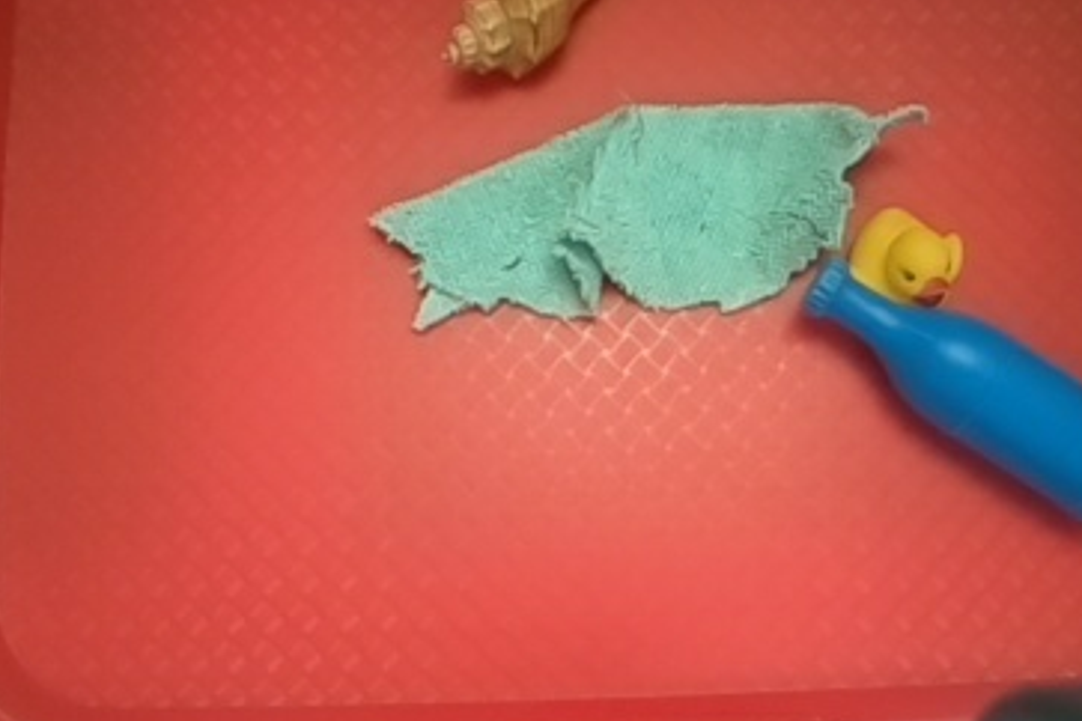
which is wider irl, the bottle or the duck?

the bottle

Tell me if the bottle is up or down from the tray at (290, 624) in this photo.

up

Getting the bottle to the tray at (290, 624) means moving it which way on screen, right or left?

left

